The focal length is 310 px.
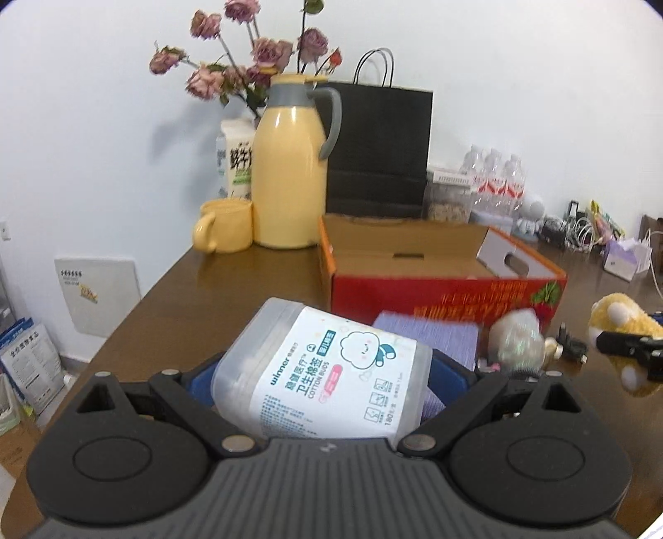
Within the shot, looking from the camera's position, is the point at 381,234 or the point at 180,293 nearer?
the point at 180,293

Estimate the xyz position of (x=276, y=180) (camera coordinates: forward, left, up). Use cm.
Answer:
(49.8, 8.9, 16.1)

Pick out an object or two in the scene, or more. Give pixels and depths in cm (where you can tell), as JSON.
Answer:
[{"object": "plush toy", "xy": [622, 328]}, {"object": "open red cardboard box", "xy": [439, 282], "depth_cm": 30.5}, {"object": "black paper bag", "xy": [377, 154], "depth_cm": 62.0}, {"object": "yellow mug", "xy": [224, 224], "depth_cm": 49.8}, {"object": "clear cotton-bud box", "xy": [327, 373]}, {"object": "yellow jug", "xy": [290, 174], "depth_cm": 49.4}]

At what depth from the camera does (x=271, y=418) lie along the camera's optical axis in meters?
0.104

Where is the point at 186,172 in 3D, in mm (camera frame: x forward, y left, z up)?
(730, 382, 279)

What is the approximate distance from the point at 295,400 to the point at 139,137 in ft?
2.897

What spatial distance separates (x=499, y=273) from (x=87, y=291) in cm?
124.5

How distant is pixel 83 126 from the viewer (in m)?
0.639

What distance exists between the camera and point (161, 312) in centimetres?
34.5

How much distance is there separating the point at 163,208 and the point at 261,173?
44.3 cm

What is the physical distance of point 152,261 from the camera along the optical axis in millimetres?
838

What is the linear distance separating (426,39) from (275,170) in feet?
1.788

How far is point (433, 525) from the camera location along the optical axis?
3.6 centimetres

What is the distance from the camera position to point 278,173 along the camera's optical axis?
492 mm

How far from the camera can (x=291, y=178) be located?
49.7 cm

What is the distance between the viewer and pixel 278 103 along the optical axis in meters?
0.462

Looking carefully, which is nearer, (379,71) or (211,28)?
(211,28)

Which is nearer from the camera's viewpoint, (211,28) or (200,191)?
(211,28)
